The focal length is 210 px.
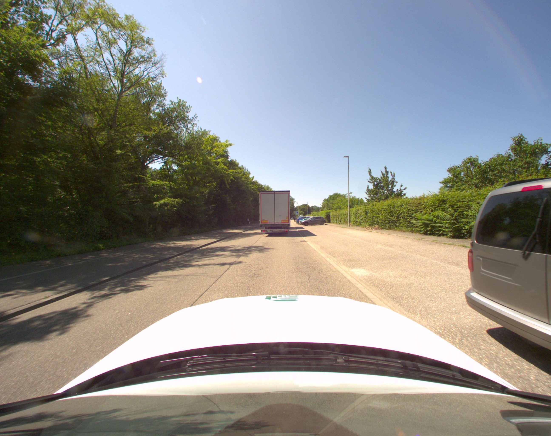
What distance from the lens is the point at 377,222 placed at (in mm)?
18870

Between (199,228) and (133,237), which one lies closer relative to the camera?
(133,237)

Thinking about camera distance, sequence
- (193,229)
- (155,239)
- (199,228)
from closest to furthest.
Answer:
1. (155,239)
2. (193,229)
3. (199,228)

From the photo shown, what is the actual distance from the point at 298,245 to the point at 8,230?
12938 mm

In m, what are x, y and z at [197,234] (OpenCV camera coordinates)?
(-8.19, 1.70, 20.67)

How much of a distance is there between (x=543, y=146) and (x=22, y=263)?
20.4 m

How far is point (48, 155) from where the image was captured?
24.1 feet

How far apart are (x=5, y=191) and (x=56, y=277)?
5256mm

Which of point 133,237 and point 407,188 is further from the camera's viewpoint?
point 407,188

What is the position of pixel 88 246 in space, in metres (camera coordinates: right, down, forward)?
(-8.92, 1.38, 9.64)

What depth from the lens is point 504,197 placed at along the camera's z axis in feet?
7.45

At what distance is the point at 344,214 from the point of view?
2965cm

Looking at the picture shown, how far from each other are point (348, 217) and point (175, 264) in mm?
21251

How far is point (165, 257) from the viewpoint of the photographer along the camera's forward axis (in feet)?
28.5

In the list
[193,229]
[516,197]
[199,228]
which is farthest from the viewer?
[199,228]

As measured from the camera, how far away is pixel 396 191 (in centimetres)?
2268

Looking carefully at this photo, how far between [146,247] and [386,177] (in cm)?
2255

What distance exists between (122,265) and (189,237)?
395 inches

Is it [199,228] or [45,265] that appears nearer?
[45,265]

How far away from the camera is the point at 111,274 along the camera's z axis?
6.05 meters

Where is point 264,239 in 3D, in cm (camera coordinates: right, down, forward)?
(-105, 165, 1509)

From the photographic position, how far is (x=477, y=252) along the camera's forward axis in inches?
96.2

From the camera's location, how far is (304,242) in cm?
1344
